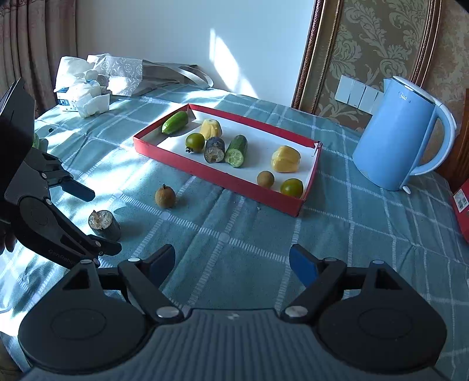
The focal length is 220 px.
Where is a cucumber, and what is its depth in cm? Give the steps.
Pixel: (236, 150)
Edge pixels: (228, 146), (245, 154)
Apparent span = √((245 - 228)² + (154 - 146)²) = 19 px
Actual span ≈ 3.2 cm
Depth = focal length × actual span / apparent span = 220 × 3.2 / 19 = 37.1 cm
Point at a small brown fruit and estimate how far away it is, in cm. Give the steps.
Pixel: (165, 196)
Edge pixels: (158, 205), (173, 190)
Apparent span = √((173 - 158)² + (205 - 190)²) = 21 px
Actual span ≈ 2.9 cm
Depth = focal length × actual span / apparent span = 220 × 2.9 / 21 = 30.4 cm
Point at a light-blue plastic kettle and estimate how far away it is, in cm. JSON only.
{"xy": [391, 146], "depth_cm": 35.1}
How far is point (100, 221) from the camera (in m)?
0.235
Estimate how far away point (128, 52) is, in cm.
80.9
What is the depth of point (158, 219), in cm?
28.7
